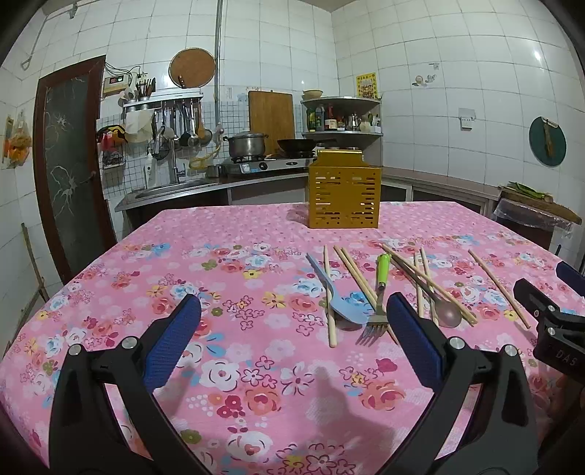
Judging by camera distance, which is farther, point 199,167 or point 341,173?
point 199,167

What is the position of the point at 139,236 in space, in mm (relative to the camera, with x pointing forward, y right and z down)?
(441, -355, 8)

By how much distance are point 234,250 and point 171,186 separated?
3.755 ft

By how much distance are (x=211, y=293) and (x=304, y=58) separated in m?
2.33

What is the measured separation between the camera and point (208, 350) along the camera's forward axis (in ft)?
0.59

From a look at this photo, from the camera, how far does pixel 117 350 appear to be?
53 mm

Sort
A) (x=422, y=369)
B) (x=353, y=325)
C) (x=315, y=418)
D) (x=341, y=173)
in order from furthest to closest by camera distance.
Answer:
(x=341, y=173)
(x=353, y=325)
(x=315, y=418)
(x=422, y=369)

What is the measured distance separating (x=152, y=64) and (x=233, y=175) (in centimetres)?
112.9

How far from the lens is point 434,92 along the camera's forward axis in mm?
1287

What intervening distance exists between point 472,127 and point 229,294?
187.1 centimetres

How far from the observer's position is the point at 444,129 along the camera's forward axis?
52.86 inches

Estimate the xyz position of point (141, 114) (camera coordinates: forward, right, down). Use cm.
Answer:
(106.6, -97.5, -76.7)

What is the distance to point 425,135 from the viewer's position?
1.50 meters

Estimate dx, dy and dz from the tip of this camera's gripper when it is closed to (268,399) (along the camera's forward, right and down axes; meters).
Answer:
(0.005, -0.018, 0.091)

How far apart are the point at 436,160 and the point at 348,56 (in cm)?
143.5

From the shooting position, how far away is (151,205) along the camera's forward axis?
1.00 metres

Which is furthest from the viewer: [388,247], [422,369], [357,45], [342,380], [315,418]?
[357,45]

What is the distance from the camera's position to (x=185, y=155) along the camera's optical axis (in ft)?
4.69

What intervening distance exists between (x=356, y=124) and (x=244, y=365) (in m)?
2.03

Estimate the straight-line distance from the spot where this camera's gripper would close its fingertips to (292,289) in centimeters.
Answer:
14.8

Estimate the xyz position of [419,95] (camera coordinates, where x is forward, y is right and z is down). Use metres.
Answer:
(1.405, 1.064, -1.147)

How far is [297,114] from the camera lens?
1893 mm

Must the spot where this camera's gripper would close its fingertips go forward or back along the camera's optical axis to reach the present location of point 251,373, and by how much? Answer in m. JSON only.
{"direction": "forward", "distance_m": 0.029}

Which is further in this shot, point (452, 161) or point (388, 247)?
point (452, 161)

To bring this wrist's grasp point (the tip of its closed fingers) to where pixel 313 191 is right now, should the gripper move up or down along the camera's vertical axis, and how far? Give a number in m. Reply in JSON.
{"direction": "up", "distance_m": 0.118}

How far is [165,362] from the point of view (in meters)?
0.07

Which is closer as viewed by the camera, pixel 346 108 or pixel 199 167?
pixel 199 167
